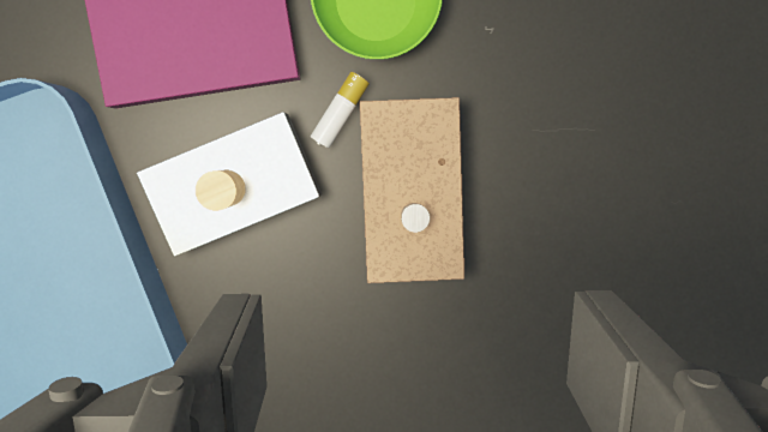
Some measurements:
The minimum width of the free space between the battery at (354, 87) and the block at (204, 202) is 8 millimetres.
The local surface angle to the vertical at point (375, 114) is 90 deg.
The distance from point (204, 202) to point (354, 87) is 119 millimetres.
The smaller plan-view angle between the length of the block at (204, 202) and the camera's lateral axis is 22 deg.
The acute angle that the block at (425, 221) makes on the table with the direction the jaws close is 88 deg.
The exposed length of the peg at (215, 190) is 31 millimetres.
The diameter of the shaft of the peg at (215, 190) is 24 millimetres.
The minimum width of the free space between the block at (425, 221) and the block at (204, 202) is 28 millimetres.
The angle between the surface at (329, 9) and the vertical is 40 deg.
